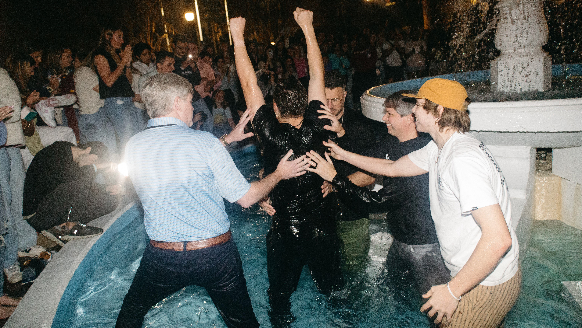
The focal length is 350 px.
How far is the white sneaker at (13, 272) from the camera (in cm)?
340.4
